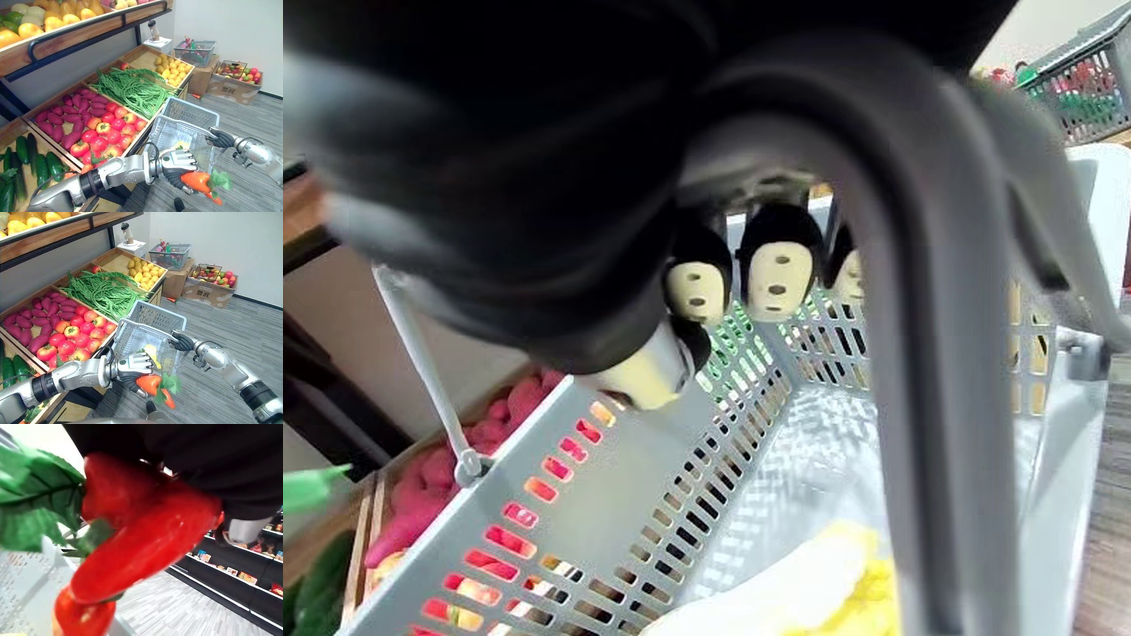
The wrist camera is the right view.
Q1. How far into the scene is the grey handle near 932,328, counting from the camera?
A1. Roughly 47 millimetres.

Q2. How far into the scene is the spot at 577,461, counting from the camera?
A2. Roughly 269 millimetres.

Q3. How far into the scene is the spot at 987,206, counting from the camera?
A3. Roughly 45 millimetres.

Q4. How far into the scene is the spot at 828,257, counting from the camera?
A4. Roughly 101 millimetres.

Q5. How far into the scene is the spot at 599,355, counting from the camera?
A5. Roughly 80 millimetres.

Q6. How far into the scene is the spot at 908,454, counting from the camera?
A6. Roughly 51 millimetres.

